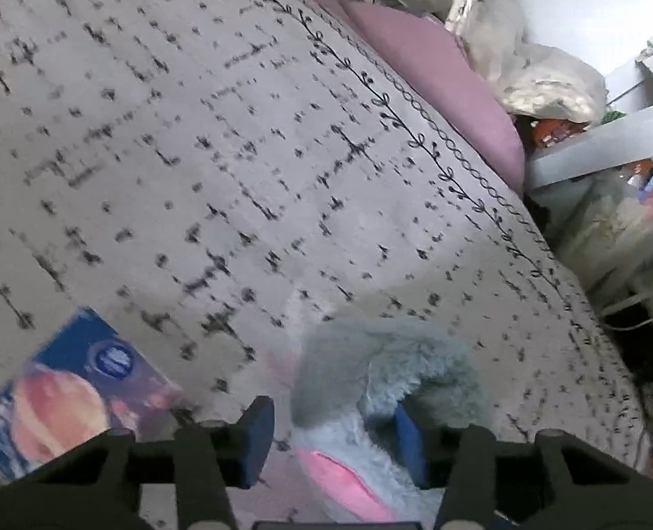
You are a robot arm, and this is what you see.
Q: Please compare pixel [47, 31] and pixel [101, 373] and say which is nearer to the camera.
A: pixel [101, 373]
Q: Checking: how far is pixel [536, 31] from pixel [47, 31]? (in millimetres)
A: 764
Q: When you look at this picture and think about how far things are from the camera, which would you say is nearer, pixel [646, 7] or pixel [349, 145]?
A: pixel [349, 145]
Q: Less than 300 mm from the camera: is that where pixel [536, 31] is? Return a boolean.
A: false
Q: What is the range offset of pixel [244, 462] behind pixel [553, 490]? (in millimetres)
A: 27
